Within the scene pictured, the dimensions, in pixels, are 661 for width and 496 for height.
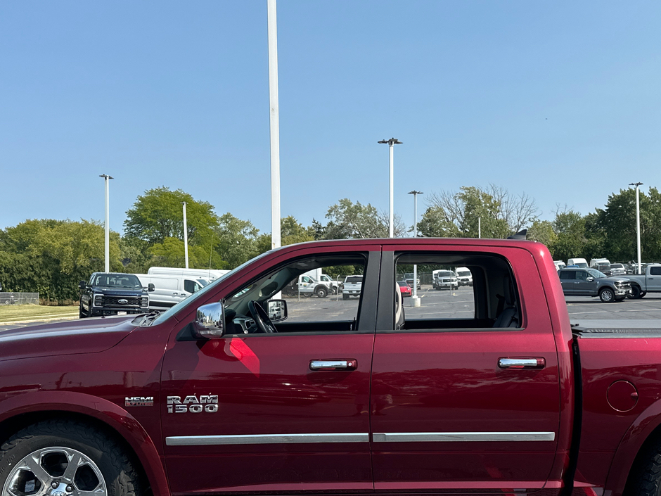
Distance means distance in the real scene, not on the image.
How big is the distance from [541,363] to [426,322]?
91cm

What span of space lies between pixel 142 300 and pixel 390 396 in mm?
25734

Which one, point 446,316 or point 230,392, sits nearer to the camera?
point 230,392

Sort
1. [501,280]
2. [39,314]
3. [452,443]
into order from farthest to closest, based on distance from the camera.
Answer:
[39,314]
[501,280]
[452,443]

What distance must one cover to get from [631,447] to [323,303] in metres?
2.20

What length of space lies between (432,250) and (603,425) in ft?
4.54

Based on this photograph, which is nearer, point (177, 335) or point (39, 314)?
point (177, 335)

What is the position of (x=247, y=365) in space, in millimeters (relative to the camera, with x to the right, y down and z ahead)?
(-442, 630, 4097)

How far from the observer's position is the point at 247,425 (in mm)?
4066

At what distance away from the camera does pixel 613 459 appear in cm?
397

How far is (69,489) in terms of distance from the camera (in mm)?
4258

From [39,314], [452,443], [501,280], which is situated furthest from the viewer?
[39,314]

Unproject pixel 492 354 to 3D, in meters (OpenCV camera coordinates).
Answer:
(0.88, 0.58, 4.03)

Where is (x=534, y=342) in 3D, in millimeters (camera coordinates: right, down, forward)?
(1114, 517, 4070)

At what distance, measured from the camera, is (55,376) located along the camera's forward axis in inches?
165

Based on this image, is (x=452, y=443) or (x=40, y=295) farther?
(x=40, y=295)

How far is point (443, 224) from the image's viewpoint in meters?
63.1

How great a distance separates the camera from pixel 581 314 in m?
23.5

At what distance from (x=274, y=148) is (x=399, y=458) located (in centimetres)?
1329

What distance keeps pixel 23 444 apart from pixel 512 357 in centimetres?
268

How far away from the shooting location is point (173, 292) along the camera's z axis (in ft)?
108

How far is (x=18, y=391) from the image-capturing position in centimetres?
420

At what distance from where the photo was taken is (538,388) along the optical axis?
13.1ft
